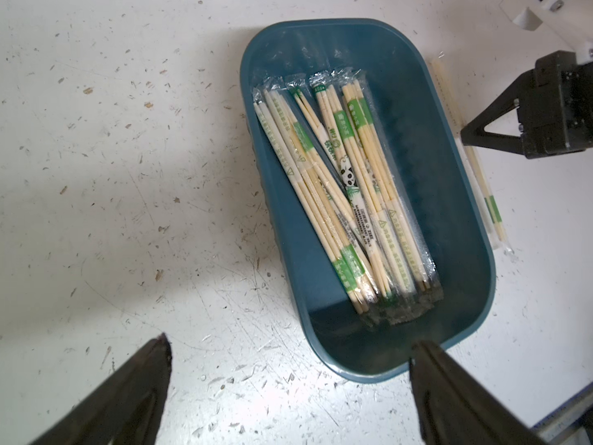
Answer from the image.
lateral gap from the fingertips to the smooth plastic tray @ (313, 46): right: 1.8 centimeters
remaining gripper advance to the smooth plastic tray @ (313, 46): 20.3 centimeters
